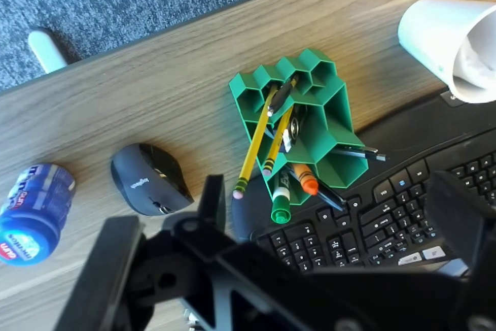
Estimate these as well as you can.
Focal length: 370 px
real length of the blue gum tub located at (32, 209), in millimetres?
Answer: 106 millimetres
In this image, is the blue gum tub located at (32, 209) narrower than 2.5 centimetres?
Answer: No
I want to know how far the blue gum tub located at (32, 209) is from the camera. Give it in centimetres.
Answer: 33.4 centimetres
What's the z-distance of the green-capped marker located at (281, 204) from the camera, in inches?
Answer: 13.8 inches
